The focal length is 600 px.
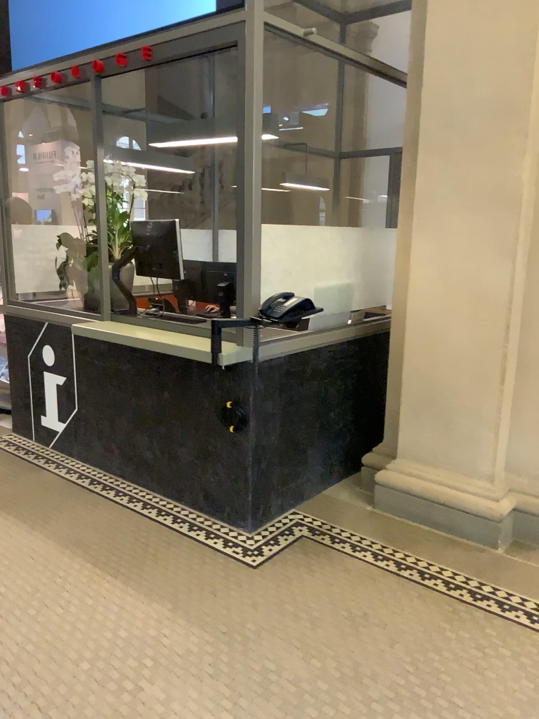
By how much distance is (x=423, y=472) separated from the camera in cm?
327

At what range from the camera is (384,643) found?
2.30m

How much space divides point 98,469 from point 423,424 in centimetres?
207

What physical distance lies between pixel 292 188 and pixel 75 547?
2352 mm

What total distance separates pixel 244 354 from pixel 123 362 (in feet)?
3.40

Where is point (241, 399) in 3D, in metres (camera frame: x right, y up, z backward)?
(-0.15, -0.21, -3.02)

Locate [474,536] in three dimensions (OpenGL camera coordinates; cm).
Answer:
(105, -93, -309)

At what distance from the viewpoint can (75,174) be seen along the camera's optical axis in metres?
3.95

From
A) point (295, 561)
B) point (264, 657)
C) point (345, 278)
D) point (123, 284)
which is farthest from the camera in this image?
point (123, 284)

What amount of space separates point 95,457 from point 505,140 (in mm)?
3013

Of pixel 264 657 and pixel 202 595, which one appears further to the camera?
pixel 202 595

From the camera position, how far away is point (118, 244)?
417 centimetres

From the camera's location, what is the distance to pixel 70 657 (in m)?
2.20

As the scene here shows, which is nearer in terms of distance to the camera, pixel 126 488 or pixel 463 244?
pixel 463 244

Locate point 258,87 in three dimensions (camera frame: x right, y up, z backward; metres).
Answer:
(-0.06, 1.23, -2.73)

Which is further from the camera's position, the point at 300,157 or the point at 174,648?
the point at 300,157

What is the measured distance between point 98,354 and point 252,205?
1.54 metres

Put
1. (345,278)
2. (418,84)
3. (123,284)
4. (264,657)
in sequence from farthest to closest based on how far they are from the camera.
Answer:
(123,284)
(345,278)
(418,84)
(264,657)

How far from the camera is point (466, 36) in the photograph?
2.84 metres

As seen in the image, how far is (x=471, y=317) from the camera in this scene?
9.84 ft

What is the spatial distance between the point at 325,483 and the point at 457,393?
3.33 feet

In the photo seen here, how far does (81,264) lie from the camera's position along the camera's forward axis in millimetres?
4145

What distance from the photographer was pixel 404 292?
324 cm
